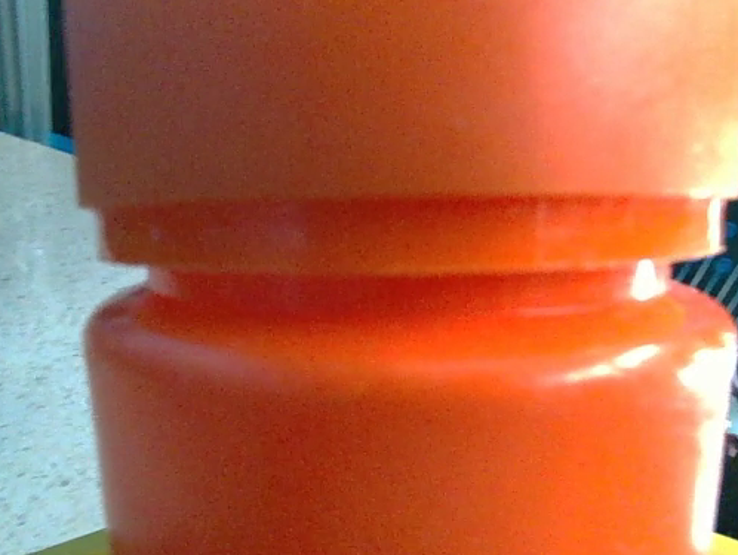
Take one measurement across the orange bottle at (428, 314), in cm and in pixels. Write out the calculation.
Actual span ≈ 6.0 cm
Edges: (95, 314), (726, 314)
Apparent span = 726 − 95 = 631 px
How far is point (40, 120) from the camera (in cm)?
66.6
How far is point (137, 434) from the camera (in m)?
0.049
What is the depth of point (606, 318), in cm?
4.8
